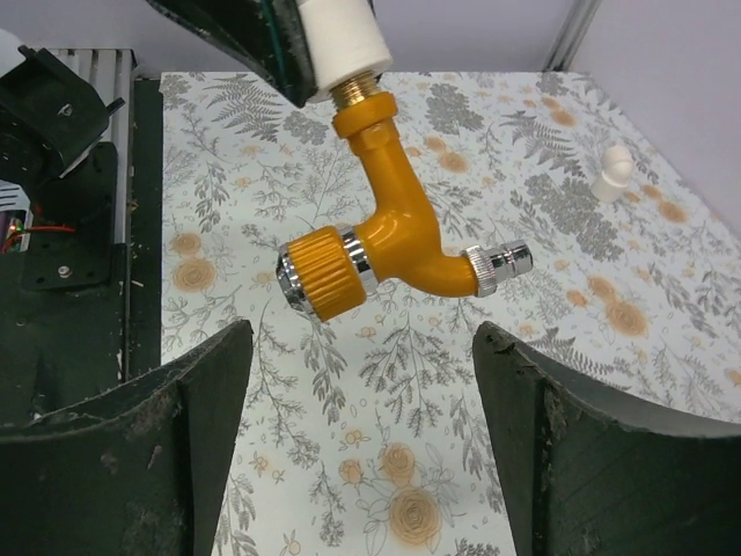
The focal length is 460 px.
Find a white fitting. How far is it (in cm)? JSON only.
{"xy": [345, 41], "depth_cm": 16.2}
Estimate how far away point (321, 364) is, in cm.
40.3
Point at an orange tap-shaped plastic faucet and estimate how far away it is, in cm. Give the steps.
Position in the image: (330, 266)
Edges: (292, 305), (423, 188)
Size in pixels = √((423 − 292)² + (305 − 188)²) = 176 px
Physical size ≈ 7.3 cm
Depth = focal length × physical size / size in pixels = 460 × 7.3 / 176 = 19.1 cm
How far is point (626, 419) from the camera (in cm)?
7.1
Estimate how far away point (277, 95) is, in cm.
62.5
